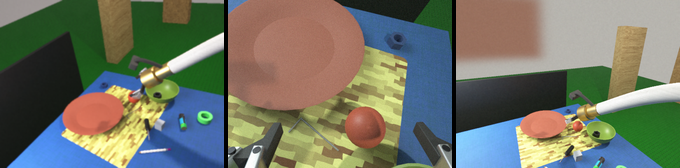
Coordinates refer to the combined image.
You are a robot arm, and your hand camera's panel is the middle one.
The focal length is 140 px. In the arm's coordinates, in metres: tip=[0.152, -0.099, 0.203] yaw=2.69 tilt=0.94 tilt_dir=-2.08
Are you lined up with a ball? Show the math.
Ball: pixel (365, 127)
Where the gripper would land, going straight down: (337, 134)
Offset right in the image ~ 0.030 m
Offset up in the image ~ 0.005 m
Image right, in the arm's axes = (cos(yaw), sin(yaw)) = (cos(2.69), sin(2.69)) = (-0.900, 0.436)
Image up, in the arm's axes = (-sin(yaw), cos(yaw)) = (-0.436, -0.900)
Move = offset right * image right + offset up * image up = 0.030 * (-0.900, 0.436) + 0.005 * (-0.436, -0.900) = (-0.029, 0.009) m
New position = tip + move = (0.152, -0.099) + (-0.029, 0.009) = (0.123, -0.090) m
Distance to move = sqrt((-0.029)**2 + 0.009**2) = 0.030 m
Lined up (within 0.02 m)? 0.030 >= 0.02, so no
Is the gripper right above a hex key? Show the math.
Hex key: pixel (314, 131)
Where the gripper would land, going straight down: (337, 134)
Offset right in the image ~ -0.035 m
Offset up in the image ~ 0.005 m
Image right, in the arm's axes = (cos(yaw), sin(yaw)) = (cos(2.69), sin(2.69)) = (-0.900, 0.436)
Image up, in the arm's axes = (-sin(yaw), cos(yaw)) = (-0.436, -0.900)
Move = offset right * image right + offset up * image up = -0.035 * (-0.900, 0.436) + 0.005 * (-0.436, -0.900) = (0.029, -0.020) m
New position = tip + move = (0.152, -0.099) + (0.029, -0.020) = (0.181, -0.119) m
Distance to move = sqrt(0.029**2 + (-0.020)**2) = 0.035 m
Lined up (within 0.02 m)? 0.035 >= 0.02, so no
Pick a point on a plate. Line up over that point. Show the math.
Plate: pixel (292, 52)
Where the gripper would land, going straight down: (337, 134)
Offset right in the image ~ -0.086 m
Offset up in the image ~ 0.146 m
Image right, in the arm's axes = (cos(yaw), sin(yaw)) = (cos(2.69), sin(2.69)) = (-0.900, 0.436)
Image up, in the arm's axes = (-sin(yaw), cos(yaw)) = (-0.436, -0.900)
Move = offset right * image right + offset up * image up = -0.086 * (-0.900, 0.436) + 0.146 * (-0.436, -0.900) = (0.014, -0.169) m
New position = tip + move = (0.152, -0.099) + (0.014, -0.169) = (0.166, -0.268) m
Distance to move = sqrt(0.014**2 + (-0.169)**2) = 0.170 m
Lined up before the move (within 0.02 m)? 0.170 >= 0.02, so no
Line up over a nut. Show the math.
Nut: pixel (397, 38)
Where the gripper would land, going straight down: (337, 134)
Offset right in the image ~ 0.129 m
Offset up in the image ~ 0.196 m
Image right, in the arm's axes = (cos(yaw), sin(yaw)) = (cos(2.69), sin(2.69)) = (-0.900, 0.436)
Image up, in the arm's axes = (-sin(yaw), cos(yaw)) = (-0.436, -0.900)
Move = offset right * image right + offset up * image up = 0.129 * (-0.900, 0.436) + 0.196 * (-0.436, -0.900) = (-0.202, -0.120) m
New position = tip + move = (0.152, -0.099) + (-0.202, -0.120) = (-0.050, -0.219) m
Distance to move = sqrt((-0.202)**2 + (-0.120)**2) = 0.235 m
Lined up before the move (within 0.02 m)? 0.235 >= 0.02, so no
